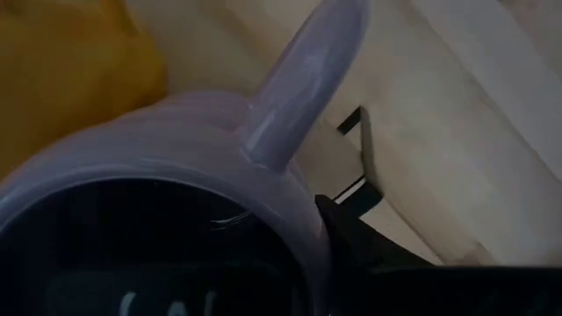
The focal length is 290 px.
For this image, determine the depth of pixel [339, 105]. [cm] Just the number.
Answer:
29.0
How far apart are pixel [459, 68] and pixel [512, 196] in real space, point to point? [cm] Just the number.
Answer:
14.3
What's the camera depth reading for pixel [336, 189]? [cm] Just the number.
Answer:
16.2
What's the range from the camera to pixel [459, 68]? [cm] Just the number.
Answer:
25.5
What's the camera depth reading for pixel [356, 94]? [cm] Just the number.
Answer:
28.2
